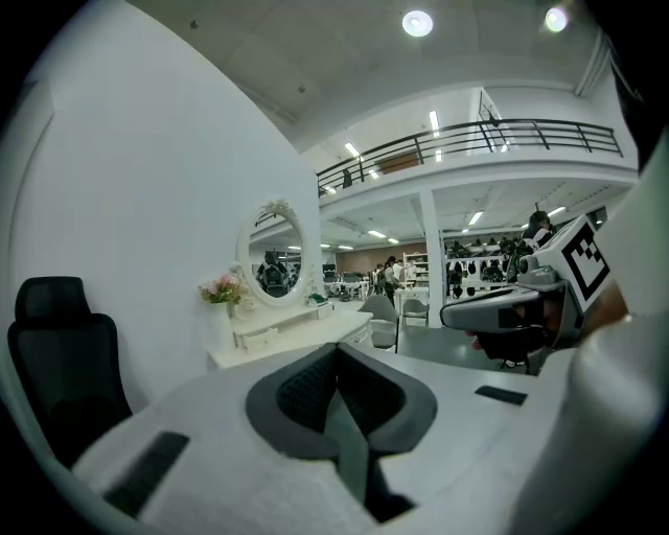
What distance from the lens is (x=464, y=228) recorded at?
13.872 feet

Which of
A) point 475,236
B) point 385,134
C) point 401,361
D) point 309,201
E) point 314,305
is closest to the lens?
point 401,361

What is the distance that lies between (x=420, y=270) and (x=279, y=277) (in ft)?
14.147

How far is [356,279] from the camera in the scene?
5019mm

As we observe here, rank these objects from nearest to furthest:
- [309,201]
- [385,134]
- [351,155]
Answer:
[309,201] < [385,134] < [351,155]

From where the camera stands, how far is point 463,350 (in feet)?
5.486

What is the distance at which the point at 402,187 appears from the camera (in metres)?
2.827

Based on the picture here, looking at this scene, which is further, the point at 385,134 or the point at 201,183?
the point at 385,134

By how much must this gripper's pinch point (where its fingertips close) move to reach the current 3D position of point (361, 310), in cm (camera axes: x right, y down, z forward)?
(28.8, 45.4, 166.7)

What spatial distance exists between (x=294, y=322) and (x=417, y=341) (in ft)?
7.262

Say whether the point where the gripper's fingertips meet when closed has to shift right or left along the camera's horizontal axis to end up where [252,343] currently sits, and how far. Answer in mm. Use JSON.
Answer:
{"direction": "left", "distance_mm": 385}

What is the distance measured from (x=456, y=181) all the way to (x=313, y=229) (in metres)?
2.741

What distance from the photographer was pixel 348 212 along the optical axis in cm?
414.2

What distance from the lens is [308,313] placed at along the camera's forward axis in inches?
41.31

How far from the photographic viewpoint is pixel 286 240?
115.5cm

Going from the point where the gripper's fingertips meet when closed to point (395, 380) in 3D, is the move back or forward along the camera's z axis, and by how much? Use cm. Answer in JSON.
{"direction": "back", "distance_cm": 5.6}

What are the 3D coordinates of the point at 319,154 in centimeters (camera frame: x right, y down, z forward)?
(-44.4, -309.5, 375.3)

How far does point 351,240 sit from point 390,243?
132.0 centimetres

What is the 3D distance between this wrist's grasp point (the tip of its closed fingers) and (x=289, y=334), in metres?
0.848

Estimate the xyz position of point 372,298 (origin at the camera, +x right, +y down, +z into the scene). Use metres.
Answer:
(0.438, 0.369, 1.819)

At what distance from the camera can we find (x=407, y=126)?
2.724 metres

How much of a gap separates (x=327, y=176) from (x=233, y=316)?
14.266 ft

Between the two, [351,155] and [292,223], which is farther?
[351,155]

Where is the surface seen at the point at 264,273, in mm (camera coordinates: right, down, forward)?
(-454, 39, 963)

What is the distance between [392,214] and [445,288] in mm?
2600

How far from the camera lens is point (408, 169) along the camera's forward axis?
8.733 ft

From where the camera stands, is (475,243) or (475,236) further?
(475,236)
